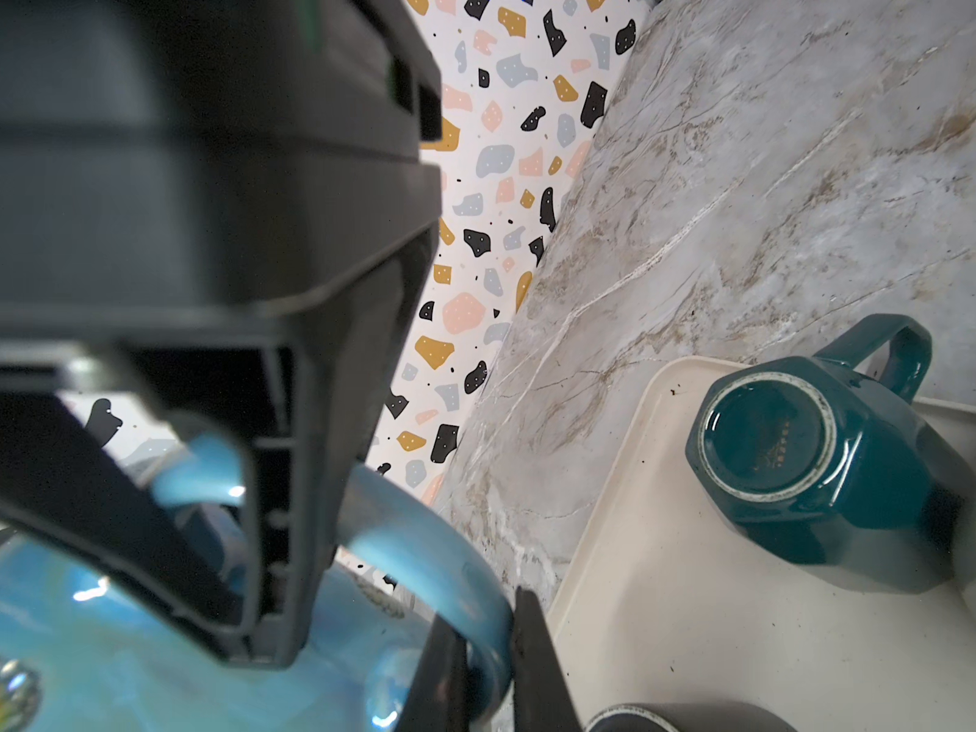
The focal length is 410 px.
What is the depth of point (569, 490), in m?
0.38
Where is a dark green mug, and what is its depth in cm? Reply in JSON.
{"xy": [820, 461], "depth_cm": 13.4}
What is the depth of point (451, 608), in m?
0.07
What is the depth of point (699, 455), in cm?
16.8
